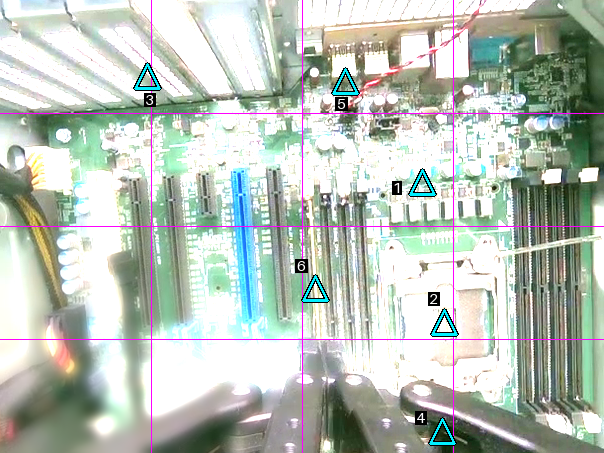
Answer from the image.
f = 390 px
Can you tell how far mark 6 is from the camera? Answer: 0.233 m
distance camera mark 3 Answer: 0.187 m
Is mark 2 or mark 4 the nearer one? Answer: mark 4
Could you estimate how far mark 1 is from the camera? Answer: 0.234 m
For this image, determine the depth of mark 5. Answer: 0.227 m
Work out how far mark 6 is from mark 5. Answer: 0.122 m
